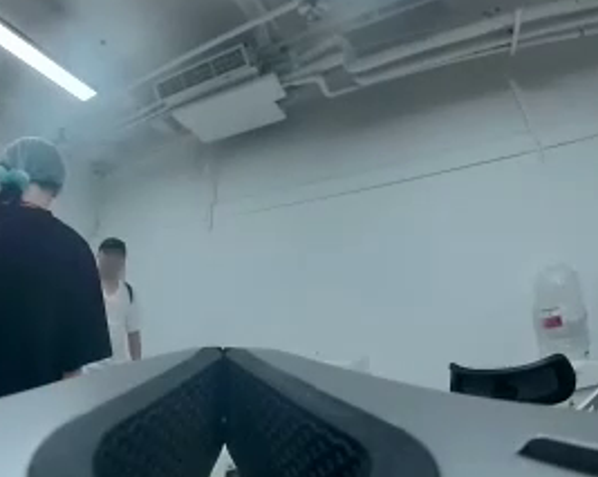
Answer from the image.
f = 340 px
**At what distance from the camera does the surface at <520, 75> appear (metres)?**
2.300 metres or so.

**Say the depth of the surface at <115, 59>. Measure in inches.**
Around 100.8 inches.

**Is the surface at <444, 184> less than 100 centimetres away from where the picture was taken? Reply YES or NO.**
NO

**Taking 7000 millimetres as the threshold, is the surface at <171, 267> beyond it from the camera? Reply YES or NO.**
NO

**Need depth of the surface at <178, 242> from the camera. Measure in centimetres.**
I'd estimate 319.8 centimetres.

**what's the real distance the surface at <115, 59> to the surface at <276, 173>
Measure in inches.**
Approximately 75.1 inches.

